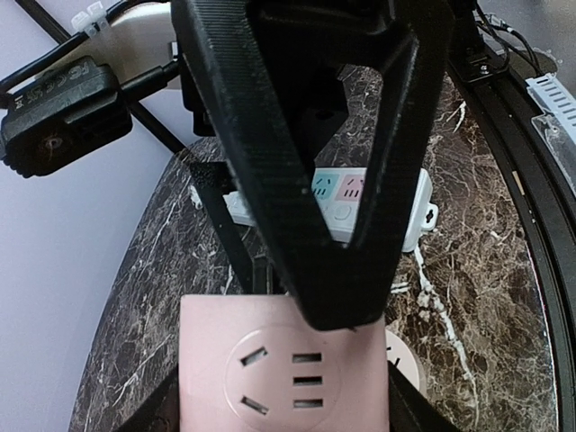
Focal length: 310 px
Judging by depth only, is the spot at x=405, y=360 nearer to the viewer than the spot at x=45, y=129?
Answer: Nope.
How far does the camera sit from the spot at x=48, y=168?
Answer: ~10.3 cm.
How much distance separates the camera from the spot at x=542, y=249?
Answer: ~18.2 cm.
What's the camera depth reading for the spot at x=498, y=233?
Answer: ~21.5 cm.
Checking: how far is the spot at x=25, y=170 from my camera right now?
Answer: ~9.4 cm.
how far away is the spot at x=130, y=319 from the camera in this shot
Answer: ~47.0 cm.
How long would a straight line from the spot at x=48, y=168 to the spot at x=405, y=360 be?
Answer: ~23.1 cm.
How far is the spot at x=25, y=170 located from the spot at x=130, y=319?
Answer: ~45.1 cm.
